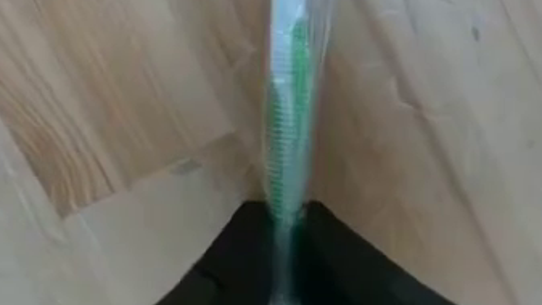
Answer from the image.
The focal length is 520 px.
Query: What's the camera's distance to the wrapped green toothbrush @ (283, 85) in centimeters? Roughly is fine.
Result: 10 centimetres
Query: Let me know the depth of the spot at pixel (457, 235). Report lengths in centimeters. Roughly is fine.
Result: 11 centimetres
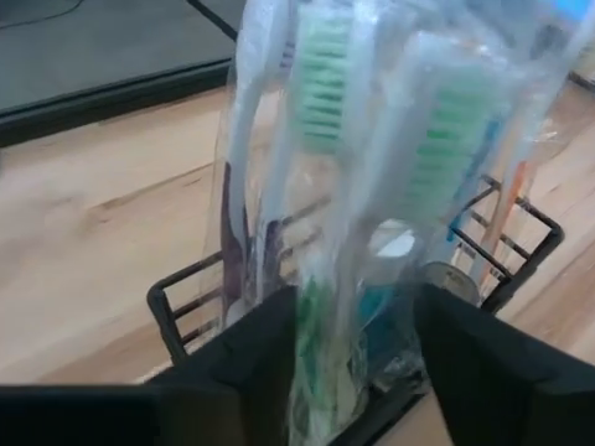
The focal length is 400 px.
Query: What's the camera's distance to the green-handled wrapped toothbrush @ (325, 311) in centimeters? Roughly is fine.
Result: 10 centimetres
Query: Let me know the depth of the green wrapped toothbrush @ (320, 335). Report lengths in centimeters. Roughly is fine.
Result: 10 centimetres
